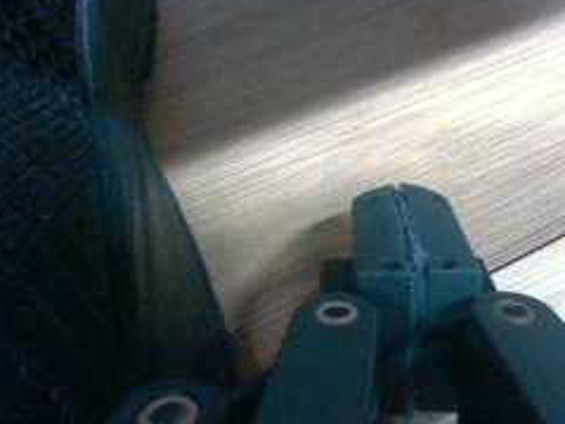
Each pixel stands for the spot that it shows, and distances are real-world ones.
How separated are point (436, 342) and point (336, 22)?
0.351 ft

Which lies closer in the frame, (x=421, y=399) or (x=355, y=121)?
(x=421, y=399)

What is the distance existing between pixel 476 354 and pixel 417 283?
0.013 meters

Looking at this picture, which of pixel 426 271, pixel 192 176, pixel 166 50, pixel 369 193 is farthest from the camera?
pixel 166 50

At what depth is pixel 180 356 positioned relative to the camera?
0.276 feet

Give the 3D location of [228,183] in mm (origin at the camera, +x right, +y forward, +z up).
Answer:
(-13, 129, 7)

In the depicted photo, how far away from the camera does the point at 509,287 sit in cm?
10.6

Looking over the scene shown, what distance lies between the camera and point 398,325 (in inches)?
3.01

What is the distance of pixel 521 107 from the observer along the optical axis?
0.422ft

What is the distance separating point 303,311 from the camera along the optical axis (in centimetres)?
7.2

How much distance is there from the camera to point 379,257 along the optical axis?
7.8 centimetres

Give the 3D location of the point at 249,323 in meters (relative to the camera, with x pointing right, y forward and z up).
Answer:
(-0.007, 0.111, -0.024)

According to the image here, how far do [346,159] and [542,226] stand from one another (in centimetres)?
4.9

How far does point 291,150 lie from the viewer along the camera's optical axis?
0.131 meters

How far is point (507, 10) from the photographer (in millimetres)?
146

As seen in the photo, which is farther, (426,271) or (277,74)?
(277,74)

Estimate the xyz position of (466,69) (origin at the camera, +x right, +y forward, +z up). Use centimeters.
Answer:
(5.1, 13.7, 3.9)

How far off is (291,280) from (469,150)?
0.055 metres

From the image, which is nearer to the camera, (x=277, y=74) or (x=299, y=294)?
(x=299, y=294)

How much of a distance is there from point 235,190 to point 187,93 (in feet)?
0.115

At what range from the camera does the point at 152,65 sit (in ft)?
0.490

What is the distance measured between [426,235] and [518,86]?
0.076 metres

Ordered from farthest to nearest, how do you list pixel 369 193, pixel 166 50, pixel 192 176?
pixel 166 50 > pixel 192 176 > pixel 369 193
